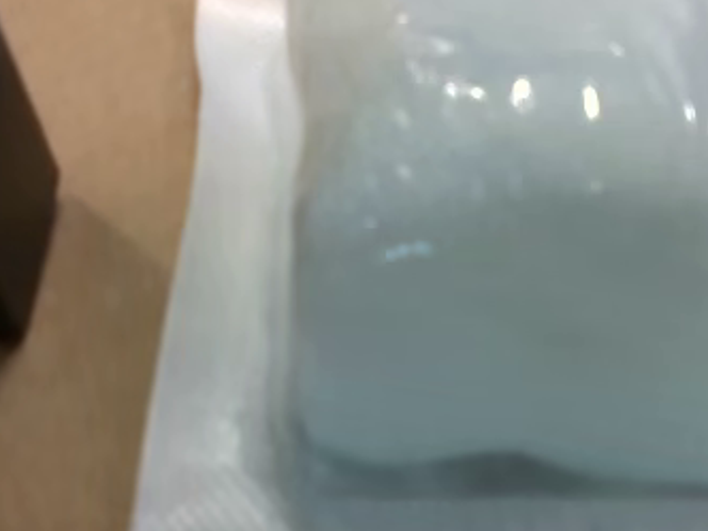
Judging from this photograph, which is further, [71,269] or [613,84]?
[71,269]

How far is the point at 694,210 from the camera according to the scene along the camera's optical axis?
3.40 inches

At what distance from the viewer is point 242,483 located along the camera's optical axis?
0.10m

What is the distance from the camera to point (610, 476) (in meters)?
0.10

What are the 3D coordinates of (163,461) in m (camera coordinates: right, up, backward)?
(-0.015, -0.015, -0.103)

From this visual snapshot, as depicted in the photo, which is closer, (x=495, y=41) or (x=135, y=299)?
(x=495, y=41)

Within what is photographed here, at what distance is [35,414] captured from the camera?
0.356 ft

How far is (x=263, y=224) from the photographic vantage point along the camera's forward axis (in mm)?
117

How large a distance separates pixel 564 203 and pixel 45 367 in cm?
4.9

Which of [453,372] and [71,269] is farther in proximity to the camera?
[71,269]

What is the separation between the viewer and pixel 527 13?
0.10m

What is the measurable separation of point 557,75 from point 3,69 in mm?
45

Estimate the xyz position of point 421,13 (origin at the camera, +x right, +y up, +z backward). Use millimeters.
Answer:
(5, 18, -96)

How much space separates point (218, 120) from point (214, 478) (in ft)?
0.13

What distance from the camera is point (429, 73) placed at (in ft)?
0.30

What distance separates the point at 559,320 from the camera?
90 millimetres

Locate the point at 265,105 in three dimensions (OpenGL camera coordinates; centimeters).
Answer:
(-0.8, 1.5, -12.8)

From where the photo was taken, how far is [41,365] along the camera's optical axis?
0.11 meters

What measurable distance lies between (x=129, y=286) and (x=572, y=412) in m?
0.04

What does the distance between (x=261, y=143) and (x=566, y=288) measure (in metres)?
0.04
